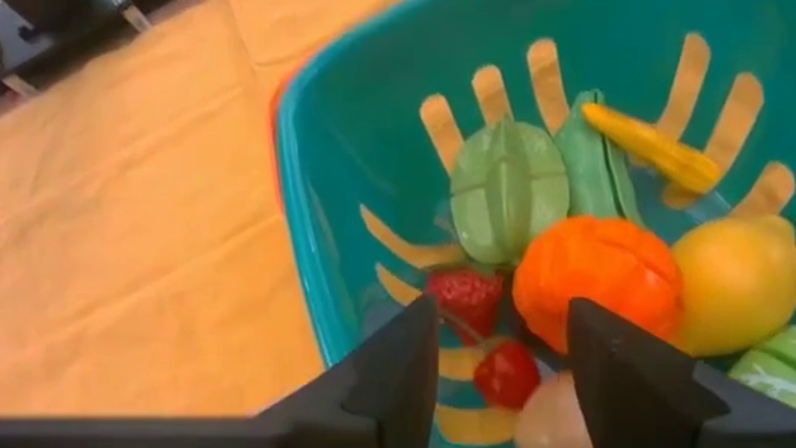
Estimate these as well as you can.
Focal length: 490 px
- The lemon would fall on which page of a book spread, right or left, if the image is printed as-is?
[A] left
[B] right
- B
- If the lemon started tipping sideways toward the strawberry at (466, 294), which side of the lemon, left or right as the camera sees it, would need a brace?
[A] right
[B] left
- B
